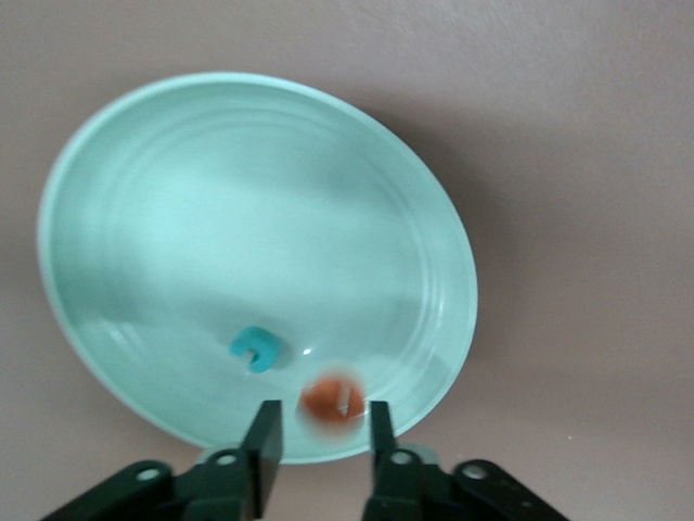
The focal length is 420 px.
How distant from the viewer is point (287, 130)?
0.176 m

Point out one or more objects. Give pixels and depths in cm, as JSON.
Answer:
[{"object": "green plate", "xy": [239, 205], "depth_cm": 19.5}]

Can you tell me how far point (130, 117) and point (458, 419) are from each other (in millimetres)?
225

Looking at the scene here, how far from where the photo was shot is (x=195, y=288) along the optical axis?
21.7 centimetres

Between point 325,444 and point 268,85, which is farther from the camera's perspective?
point 325,444

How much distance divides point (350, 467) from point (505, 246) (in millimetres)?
172

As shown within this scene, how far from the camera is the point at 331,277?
20.7cm

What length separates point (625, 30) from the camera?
156 mm

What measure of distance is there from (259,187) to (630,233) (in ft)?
0.553

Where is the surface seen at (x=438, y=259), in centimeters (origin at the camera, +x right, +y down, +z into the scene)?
(3.9, -0.2, 18.8)

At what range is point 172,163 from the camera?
0.614 ft

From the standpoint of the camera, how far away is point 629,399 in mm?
226

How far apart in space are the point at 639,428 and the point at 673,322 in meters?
0.070

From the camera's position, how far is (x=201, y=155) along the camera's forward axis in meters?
0.185

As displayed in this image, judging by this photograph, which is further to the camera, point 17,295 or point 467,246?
point 17,295

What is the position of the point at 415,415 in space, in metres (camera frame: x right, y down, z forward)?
(0.033, 0.075, 0.209)

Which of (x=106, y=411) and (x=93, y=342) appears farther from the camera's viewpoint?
(x=106, y=411)

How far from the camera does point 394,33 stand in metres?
0.163
